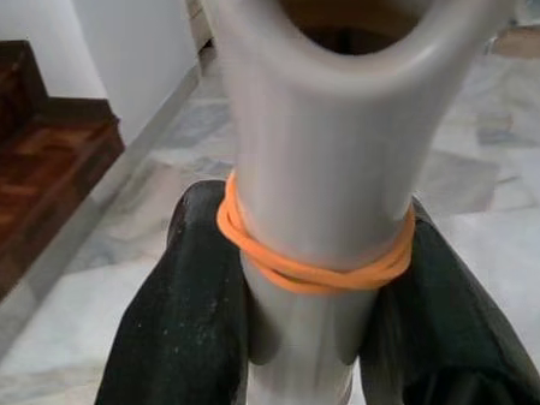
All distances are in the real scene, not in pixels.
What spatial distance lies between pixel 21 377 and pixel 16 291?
0.164 meters

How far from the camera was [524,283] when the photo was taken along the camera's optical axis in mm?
949

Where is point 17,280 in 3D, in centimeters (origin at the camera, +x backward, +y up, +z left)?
(-97.7, -15.5, 50.1)

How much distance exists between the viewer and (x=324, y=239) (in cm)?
5.8

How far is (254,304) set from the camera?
2.77 inches

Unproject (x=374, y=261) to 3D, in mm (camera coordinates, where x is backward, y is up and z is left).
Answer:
(-62, -7, -13)

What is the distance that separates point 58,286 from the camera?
1.078 m

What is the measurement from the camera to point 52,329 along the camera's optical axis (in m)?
0.991

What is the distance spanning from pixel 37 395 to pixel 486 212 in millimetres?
971

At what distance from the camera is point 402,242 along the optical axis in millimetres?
65

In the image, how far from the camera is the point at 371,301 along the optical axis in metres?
0.069

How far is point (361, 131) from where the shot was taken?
63 millimetres

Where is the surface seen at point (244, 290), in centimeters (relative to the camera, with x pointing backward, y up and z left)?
(-6.9, -1.2, 0.4)

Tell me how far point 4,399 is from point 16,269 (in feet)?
0.769

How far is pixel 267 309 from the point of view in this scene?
70 millimetres

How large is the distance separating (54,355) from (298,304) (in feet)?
3.318
